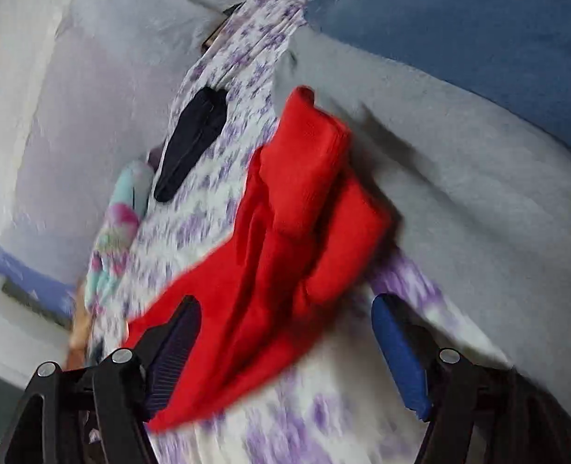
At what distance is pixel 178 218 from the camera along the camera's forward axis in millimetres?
438

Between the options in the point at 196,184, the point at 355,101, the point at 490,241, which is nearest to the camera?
the point at 490,241

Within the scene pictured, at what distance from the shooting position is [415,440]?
73 mm

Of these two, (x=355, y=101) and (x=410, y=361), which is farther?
(x=355, y=101)

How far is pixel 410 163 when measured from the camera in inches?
4.67

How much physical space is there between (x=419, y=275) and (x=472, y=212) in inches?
1.26

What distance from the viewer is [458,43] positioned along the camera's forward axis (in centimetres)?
8.5

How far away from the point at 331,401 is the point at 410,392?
5.2 centimetres

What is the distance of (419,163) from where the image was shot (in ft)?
0.374

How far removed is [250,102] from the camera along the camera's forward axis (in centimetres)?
41.7

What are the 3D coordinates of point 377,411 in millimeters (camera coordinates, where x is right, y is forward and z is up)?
(36, 91, -70)

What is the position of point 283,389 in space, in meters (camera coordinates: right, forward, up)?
(-0.001, 0.133, -0.082)

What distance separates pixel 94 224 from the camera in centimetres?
105.7

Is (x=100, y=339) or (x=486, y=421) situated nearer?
(x=486, y=421)

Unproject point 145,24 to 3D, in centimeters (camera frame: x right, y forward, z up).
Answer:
(-40.4, 58.6, 59.3)

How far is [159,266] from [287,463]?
1.249ft

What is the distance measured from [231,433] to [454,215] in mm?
170

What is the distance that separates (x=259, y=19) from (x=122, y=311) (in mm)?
758

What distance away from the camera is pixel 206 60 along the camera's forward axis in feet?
2.169

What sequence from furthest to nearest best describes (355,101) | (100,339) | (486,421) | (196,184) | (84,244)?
(84,244) > (100,339) > (196,184) > (355,101) > (486,421)

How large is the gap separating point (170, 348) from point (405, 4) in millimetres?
202

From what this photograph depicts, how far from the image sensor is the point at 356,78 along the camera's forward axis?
0.543 ft

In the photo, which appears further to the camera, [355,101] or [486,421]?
[355,101]
